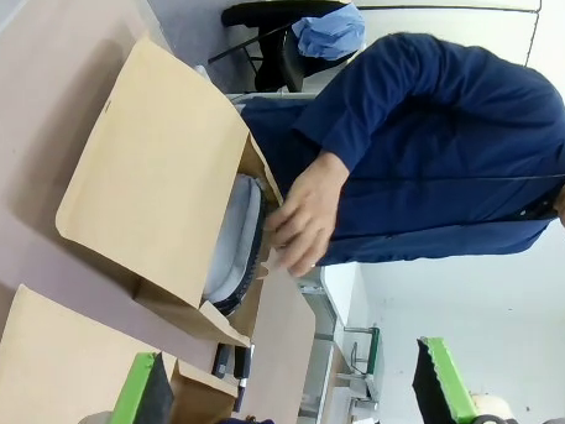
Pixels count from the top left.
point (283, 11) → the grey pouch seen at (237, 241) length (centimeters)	183.9
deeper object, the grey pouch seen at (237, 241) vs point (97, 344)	grey pouch seen at (237, 241)
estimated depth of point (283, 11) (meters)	2.091
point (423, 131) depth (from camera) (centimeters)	70.7
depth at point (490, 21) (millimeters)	3144
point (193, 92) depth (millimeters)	470
